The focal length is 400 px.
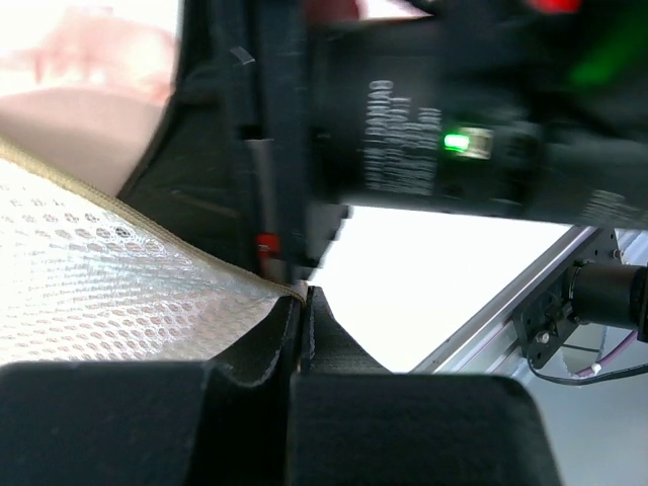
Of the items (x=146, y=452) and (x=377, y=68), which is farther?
(x=377, y=68)

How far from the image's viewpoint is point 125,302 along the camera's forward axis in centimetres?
17.7

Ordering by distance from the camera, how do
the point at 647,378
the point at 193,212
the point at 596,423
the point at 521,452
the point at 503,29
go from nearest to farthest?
the point at 521,452 → the point at 503,29 → the point at 193,212 → the point at 596,423 → the point at 647,378

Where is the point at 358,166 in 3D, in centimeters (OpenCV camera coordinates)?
(1.0, -2.2, 10.8)

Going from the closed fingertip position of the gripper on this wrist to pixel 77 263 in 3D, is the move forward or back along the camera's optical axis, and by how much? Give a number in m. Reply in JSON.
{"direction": "forward", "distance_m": 0.021}

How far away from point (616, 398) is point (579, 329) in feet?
0.478

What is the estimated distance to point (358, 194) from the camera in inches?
4.59

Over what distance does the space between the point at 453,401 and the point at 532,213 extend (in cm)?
8.8

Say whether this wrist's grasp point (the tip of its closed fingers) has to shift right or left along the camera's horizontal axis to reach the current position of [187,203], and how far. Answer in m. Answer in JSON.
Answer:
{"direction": "left", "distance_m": 0.044}

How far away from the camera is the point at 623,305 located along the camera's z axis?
35.9cm

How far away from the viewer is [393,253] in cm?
30.1

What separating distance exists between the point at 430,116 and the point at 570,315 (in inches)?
15.62

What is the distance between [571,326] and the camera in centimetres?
40.9

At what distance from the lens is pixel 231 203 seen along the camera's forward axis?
0.135m

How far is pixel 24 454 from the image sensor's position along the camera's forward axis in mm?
30

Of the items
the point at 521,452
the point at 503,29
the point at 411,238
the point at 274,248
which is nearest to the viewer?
the point at 521,452

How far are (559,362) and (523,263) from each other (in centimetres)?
12.1

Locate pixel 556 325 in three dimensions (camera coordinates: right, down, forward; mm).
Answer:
(235, 80, 394)

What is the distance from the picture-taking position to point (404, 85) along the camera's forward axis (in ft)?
0.316

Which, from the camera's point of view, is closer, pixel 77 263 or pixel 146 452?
pixel 146 452

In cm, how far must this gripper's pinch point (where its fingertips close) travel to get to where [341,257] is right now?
12.9

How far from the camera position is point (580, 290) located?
39.0cm

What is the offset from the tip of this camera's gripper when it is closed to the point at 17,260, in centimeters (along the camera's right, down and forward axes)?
(-12.7, -1.1, 2.1)

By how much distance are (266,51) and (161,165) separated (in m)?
0.072

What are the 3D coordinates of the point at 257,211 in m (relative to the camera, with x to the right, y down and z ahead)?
(-0.018, -0.010, 0.113)

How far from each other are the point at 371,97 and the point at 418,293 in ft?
0.779

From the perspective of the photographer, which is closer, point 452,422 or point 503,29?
point 452,422
